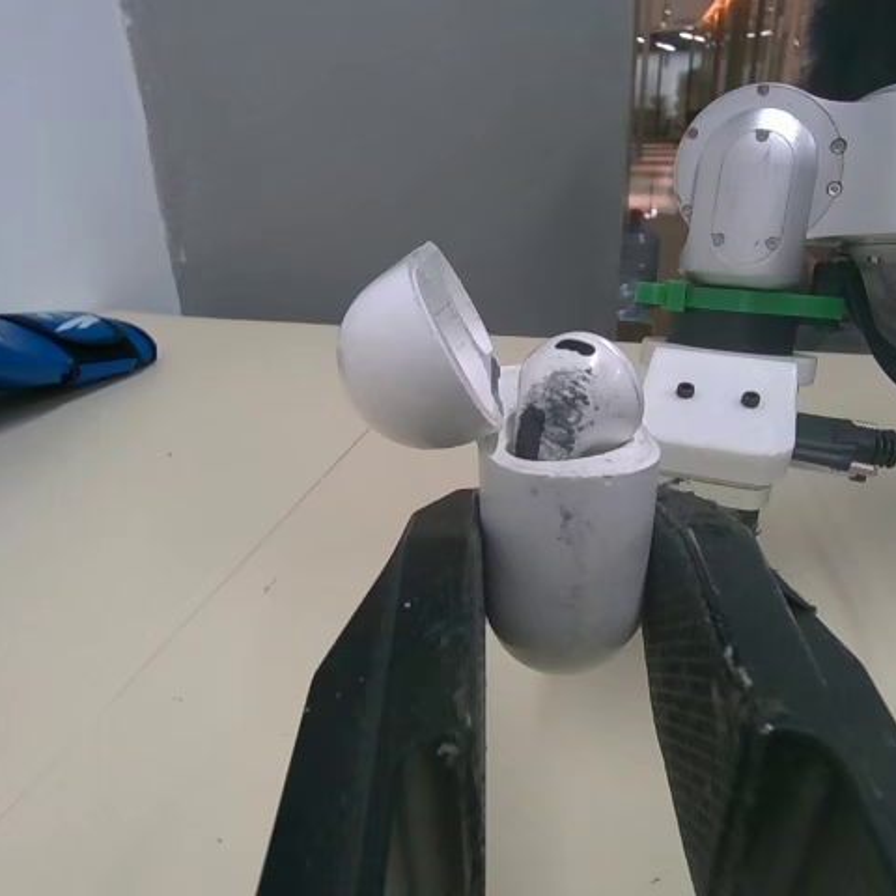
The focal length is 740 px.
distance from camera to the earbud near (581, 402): 7.9 cm
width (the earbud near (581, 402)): 1.4 cm
